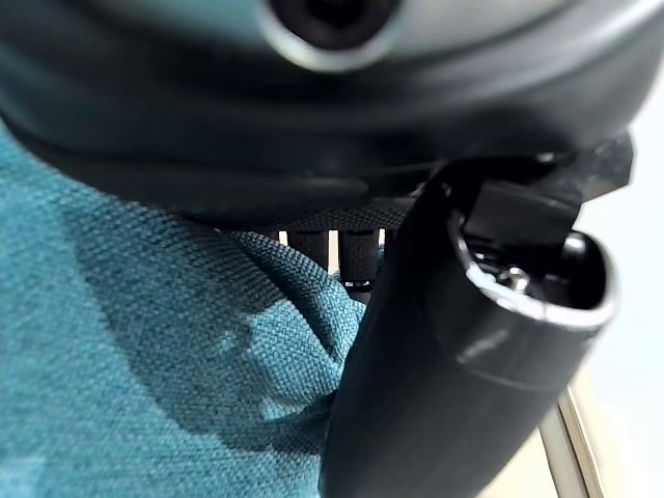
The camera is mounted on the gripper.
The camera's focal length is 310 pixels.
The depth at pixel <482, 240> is 2.6 in.
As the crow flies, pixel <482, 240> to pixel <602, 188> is 1.2 in.
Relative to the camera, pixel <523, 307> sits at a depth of 2.4 in.
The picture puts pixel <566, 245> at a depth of 2.6 in.
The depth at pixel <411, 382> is 2.8 in.
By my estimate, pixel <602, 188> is 2.7 in from the camera.
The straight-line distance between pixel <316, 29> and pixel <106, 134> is 1.7 in.
